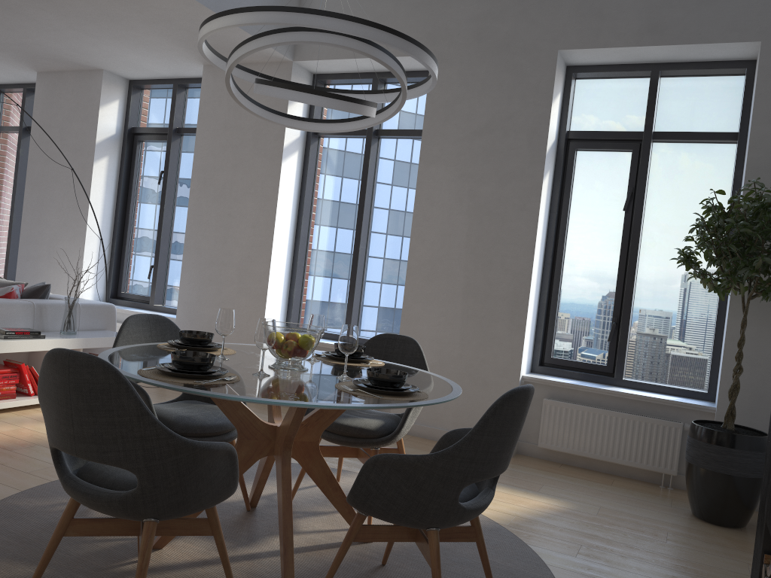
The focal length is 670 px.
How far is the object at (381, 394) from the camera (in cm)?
256.4
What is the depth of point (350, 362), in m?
3.332
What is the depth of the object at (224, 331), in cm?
290.3
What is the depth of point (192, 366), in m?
2.392
